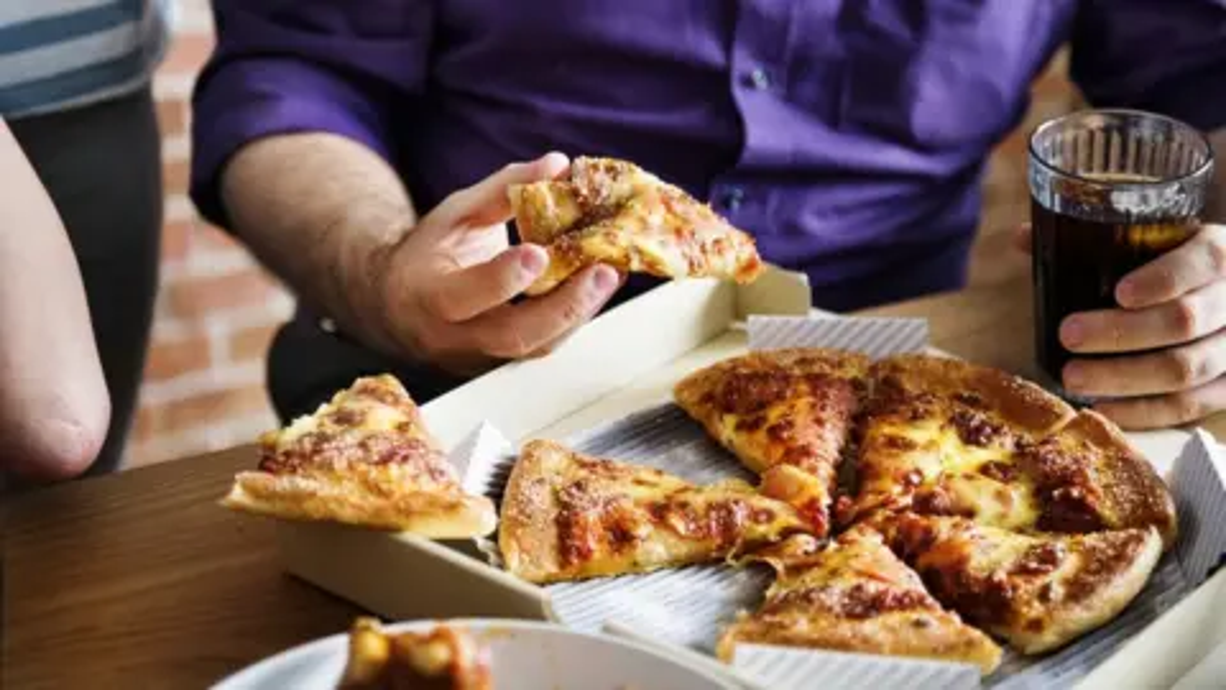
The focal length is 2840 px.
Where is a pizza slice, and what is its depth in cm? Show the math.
Pixel: (624, 517)
Edge pixels: (501, 514), (803, 522)
Size in the image = sqrt((803 - 501)^2 + (522 - 514)^2) = 302 px
Physical size: about 12.5 cm
Distance from the camera = focal length * physical size / size in the image = 2840 * 12.5 / 302 = 117.5 cm
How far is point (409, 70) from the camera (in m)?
1.519
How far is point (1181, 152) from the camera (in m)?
1.319
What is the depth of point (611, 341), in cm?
132.8
